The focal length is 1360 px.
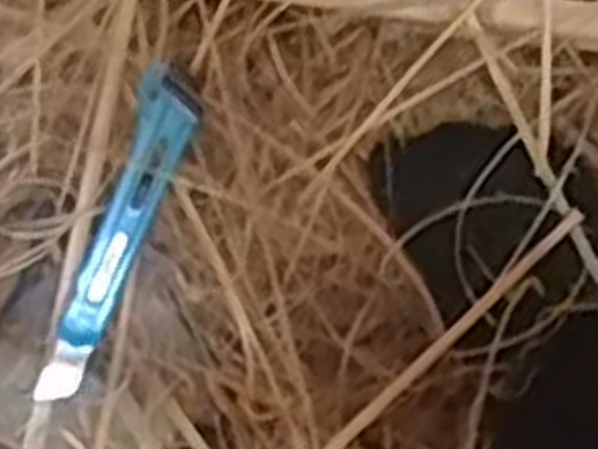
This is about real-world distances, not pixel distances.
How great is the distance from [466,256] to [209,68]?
15.6cm

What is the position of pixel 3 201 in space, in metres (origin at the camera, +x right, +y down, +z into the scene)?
(-0.147, -0.012, 0.666)

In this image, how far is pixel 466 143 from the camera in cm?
72.8

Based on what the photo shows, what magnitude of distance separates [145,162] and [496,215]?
0.182 meters

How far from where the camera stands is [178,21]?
0.677 meters

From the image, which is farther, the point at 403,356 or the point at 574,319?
the point at 403,356

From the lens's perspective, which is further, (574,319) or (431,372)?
(431,372)

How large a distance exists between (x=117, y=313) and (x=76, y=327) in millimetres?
21

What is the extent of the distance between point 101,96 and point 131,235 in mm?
73

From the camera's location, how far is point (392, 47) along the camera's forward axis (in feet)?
2.371

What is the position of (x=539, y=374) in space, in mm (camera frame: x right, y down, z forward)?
(107, 67, 620)

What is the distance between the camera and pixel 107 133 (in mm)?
661

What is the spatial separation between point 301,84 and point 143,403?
0.615 ft

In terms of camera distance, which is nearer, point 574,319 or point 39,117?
point 574,319

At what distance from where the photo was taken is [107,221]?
0.657m

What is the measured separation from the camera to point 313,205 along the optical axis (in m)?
0.709

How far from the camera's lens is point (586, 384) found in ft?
2.000

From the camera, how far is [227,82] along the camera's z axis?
692 millimetres

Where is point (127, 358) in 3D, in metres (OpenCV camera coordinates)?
(-0.083, 0.065, 0.658)

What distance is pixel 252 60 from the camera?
2.272 feet

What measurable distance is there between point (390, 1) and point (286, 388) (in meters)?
0.193
